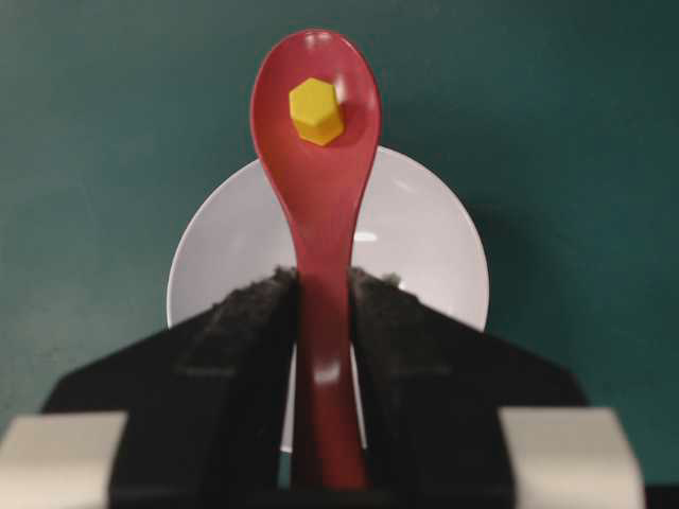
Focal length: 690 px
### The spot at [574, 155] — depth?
The camera is 39.3 cm from the spot at [574, 155].

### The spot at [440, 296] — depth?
The camera is 34.8 cm from the spot at [440, 296].

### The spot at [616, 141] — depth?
The camera is 39.1 cm from the spot at [616, 141].

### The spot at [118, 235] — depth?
The camera is 41.8 cm from the spot at [118, 235].

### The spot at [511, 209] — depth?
The camera is 38.8 cm from the spot at [511, 209].

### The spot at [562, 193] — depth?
The camera is 38.6 cm from the spot at [562, 193].

